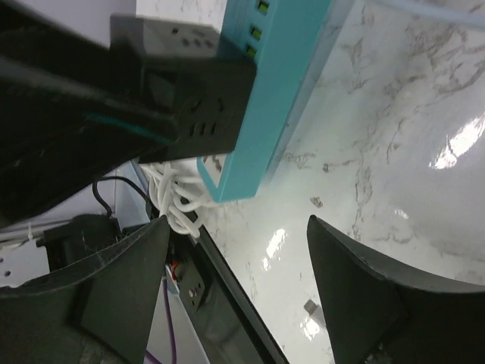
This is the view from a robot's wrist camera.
Side offset from my fingertips to the black cube socket, in cm?
Answer:
left: 2.3
What is the depth gap between the gripper fingertips and the teal power strip, along the approach direction only, in cm?
Answer:
6.7
The teal power strip, left or right of the fingertips, and how much, in cm?
Answer:
right: 2.6
Measured only along the gripper's pointing direction, how far away from the fingertips is the black cube socket, in cm?
Answer:
4.2
